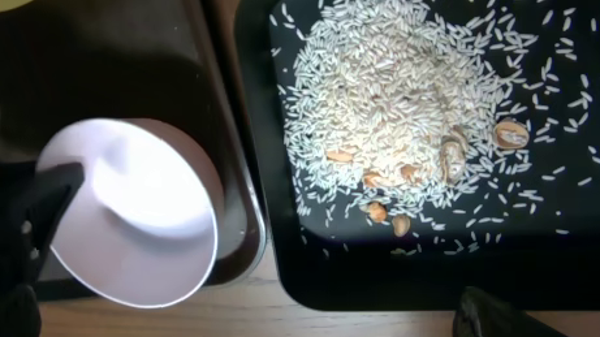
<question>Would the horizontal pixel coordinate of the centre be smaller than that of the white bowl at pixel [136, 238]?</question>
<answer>No.</answer>
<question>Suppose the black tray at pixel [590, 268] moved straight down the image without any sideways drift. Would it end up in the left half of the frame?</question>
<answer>No.</answer>
